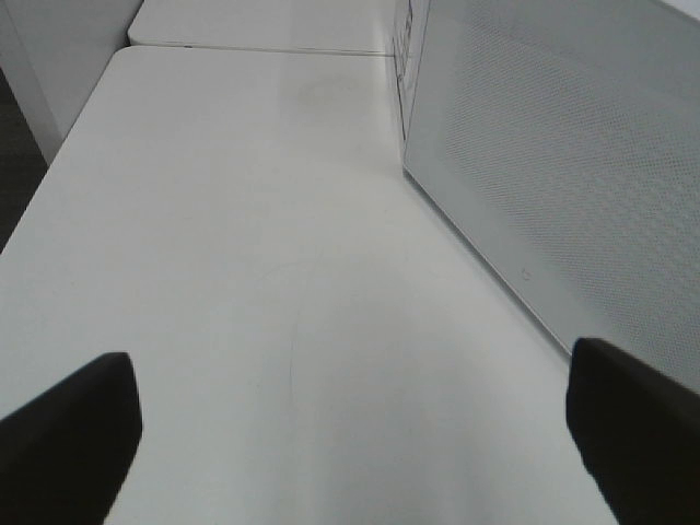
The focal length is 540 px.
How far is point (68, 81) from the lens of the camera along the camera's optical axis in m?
0.552

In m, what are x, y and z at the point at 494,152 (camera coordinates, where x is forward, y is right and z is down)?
(0.405, 0.110, -0.064)

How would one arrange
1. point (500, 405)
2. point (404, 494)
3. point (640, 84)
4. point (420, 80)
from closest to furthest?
point (640, 84)
point (404, 494)
point (500, 405)
point (420, 80)

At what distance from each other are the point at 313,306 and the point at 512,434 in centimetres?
17.0

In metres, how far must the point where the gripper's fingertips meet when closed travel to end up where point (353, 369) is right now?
0.278

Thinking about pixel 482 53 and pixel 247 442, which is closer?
pixel 247 442

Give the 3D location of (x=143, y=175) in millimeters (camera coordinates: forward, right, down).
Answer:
(518, -195, -60)

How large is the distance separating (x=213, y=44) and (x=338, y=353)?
0.466 meters

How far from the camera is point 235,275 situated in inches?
17.45

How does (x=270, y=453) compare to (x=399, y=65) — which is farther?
(x=399, y=65)

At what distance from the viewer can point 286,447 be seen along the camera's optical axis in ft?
1.151

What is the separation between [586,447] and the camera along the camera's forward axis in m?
0.113

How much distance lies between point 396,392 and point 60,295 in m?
0.267

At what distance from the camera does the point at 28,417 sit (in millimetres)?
90

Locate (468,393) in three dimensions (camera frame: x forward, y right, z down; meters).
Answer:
(0.384, 0.085, 0.109)

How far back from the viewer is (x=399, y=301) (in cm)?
43.4

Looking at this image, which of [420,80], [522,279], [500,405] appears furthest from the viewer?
[420,80]

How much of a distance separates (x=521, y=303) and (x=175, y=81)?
453 mm

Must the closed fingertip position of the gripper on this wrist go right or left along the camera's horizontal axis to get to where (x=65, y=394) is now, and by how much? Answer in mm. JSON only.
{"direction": "left", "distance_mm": 50}

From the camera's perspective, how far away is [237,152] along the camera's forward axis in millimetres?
549

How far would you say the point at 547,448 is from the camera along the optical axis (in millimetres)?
360

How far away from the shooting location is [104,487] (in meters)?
0.105

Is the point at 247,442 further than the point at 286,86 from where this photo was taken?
No

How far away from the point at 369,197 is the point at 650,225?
25.9 centimetres

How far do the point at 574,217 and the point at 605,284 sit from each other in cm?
4.7

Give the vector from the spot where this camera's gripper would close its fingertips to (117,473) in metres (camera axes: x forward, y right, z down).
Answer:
(-0.011, -0.046, 0.016)

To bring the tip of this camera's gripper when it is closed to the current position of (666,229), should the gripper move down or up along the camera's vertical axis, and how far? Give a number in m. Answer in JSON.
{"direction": "up", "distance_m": 0.037}
